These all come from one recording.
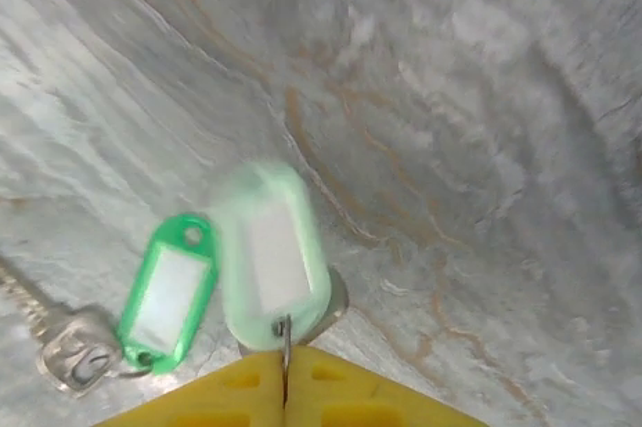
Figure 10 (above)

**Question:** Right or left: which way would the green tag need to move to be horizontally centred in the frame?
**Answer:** right

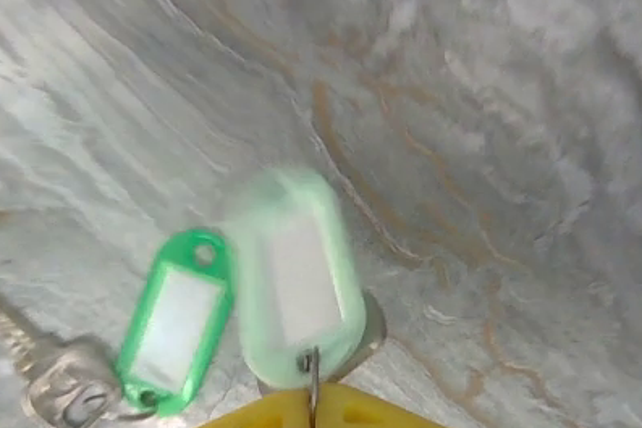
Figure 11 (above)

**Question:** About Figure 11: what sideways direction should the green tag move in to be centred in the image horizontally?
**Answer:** right

